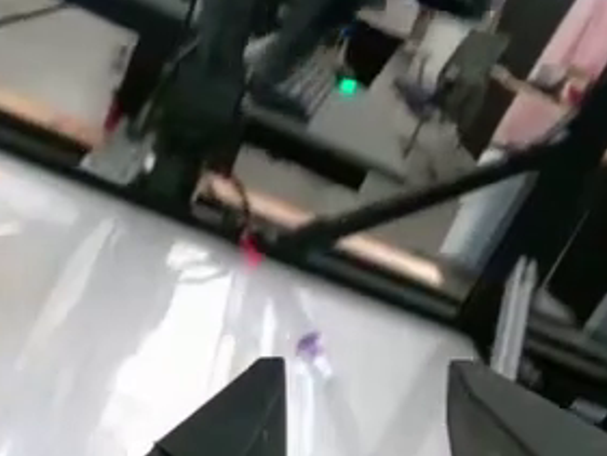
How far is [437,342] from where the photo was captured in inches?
27.95

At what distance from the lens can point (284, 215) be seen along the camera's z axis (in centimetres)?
80.6

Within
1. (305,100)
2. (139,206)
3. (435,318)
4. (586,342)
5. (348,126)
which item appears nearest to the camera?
(139,206)

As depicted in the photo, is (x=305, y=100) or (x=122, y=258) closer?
(x=122, y=258)

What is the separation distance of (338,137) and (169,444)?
39.08 inches

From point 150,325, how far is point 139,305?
2.3 centimetres

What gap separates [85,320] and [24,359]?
6.6cm

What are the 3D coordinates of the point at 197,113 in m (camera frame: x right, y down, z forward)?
(-0.098, -0.105, 0.654)

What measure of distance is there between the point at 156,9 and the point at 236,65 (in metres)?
0.387

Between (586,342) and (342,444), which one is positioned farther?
(586,342)

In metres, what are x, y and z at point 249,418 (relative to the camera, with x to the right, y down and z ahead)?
(-0.006, 0.022, 0.082)

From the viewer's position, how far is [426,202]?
27.94 inches

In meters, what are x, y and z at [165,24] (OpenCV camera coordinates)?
(-0.187, -0.274, 0.963)

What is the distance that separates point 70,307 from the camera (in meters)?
0.498

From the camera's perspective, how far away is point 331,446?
481mm

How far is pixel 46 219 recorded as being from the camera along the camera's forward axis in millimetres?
597

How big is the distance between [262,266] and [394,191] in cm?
39.9

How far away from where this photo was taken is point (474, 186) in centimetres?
70.2

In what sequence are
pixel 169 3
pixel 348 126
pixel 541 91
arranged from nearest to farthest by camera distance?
1. pixel 169 3
2. pixel 348 126
3. pixel 541 91

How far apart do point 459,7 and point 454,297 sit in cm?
52.1

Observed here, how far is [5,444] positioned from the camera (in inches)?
14.32

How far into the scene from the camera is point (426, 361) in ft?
2.163

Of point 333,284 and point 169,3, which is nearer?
point 333,284
